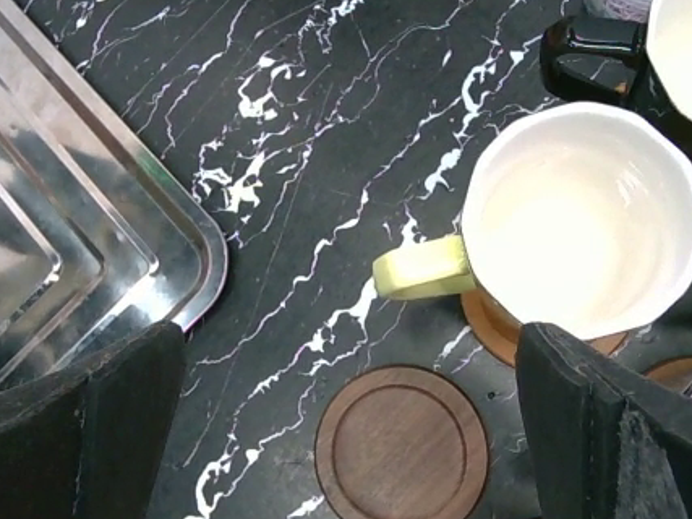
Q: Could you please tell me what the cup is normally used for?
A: It is normally used for holding drinks.
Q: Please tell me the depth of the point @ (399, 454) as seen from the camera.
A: 0.323 m or so.
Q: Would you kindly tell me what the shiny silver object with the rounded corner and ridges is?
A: It is a metal tray.
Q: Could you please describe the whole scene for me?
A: A shiny metal tray and some cups rest on a black surface with white marble-like veins. Round wooden coasters are also on the surface, one of them under a cup with a yellow handle. Dark gripper fingers reach in from the lower left and lower right.
